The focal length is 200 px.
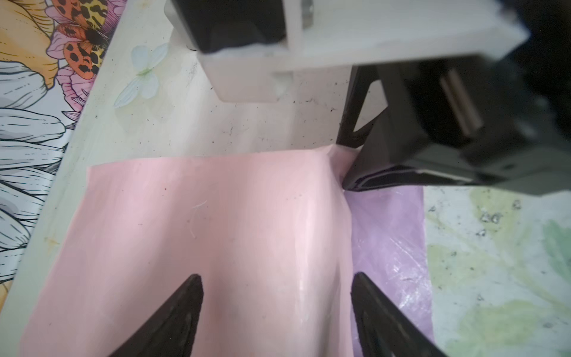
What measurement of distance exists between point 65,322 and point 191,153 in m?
0.157

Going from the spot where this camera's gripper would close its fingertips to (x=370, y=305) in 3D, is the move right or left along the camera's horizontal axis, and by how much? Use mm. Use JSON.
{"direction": "right", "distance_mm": 38}

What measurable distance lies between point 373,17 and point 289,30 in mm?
23

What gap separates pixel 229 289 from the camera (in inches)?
3.99

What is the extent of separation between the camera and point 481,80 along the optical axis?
50 millimetres

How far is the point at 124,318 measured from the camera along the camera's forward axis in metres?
0.114

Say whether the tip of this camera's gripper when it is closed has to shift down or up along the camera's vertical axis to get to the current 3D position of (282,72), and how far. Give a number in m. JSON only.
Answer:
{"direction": "up", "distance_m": 0.081}

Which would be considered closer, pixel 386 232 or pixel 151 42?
pixel 386 232

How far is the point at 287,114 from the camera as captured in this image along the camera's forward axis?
208 mm

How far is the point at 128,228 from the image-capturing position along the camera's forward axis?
0.436ft

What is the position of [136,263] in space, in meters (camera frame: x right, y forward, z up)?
(-0.087, 0.123, -0.053)

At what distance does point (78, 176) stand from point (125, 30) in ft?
0.806

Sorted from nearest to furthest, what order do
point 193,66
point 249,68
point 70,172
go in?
1. point 249,68
2. point 193,66
3. point 70,172

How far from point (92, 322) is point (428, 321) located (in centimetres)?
21.3

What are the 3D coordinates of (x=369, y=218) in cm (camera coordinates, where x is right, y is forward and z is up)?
(7.3, 16.0, -3.5)

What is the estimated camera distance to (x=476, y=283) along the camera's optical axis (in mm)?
132

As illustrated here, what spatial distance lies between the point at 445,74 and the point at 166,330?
0.118 metres

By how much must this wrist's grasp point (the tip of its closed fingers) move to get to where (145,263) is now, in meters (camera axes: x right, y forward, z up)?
(-0.079, 0.027, -0.001)

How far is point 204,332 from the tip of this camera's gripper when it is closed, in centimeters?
4.3

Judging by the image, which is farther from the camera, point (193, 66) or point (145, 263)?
point (193, 66)

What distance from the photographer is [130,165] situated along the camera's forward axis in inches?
5.91

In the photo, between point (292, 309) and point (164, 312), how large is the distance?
5.2cm

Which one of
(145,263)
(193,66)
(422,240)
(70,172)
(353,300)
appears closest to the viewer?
(353,300)

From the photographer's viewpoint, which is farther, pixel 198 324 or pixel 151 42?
pixel 151 42

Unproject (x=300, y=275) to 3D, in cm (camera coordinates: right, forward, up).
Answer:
(1.0, 9.2, -4.5)

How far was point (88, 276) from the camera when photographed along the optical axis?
13.0cm

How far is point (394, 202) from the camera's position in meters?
0.158
